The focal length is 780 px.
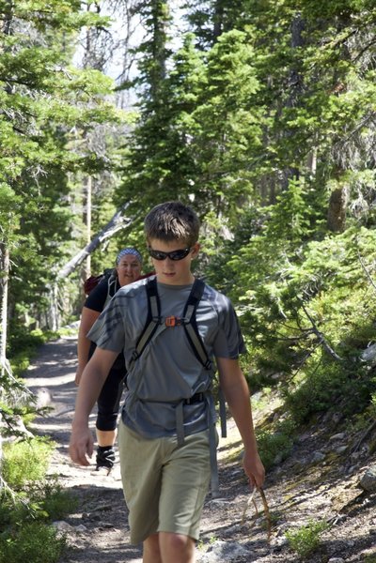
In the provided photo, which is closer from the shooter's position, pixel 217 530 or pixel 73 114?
pixel 217 530

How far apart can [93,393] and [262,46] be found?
17308 mm

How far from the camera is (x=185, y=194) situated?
19562 mm

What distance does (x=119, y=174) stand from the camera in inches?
904

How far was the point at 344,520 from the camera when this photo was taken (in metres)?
5.72

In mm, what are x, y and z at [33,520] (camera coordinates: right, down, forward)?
(-1611, 2493, 8164)

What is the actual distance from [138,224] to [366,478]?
52.0 ft

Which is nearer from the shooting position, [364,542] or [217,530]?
[364,542]

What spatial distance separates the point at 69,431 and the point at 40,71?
8799mm

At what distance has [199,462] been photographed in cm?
354

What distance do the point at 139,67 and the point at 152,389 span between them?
68.8ft

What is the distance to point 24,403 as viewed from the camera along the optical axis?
14.5m

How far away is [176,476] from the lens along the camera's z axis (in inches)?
138

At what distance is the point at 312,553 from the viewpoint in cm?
527

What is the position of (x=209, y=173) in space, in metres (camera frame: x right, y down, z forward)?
(0.53, -2.70, 19.45)

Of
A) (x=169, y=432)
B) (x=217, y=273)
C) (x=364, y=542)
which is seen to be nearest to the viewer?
(x=169, y=432)

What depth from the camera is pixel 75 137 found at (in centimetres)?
2925

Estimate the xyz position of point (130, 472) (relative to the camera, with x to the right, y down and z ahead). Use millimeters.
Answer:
(-270, 894, 3662)

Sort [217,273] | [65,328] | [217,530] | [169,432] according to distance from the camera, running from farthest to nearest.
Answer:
[65,328], [217,273], [217,530], [169,432]

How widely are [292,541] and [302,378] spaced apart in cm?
495

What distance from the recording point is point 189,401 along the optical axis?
3535mm

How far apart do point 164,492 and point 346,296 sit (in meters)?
8.50

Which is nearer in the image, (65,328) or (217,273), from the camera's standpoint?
(217,273)
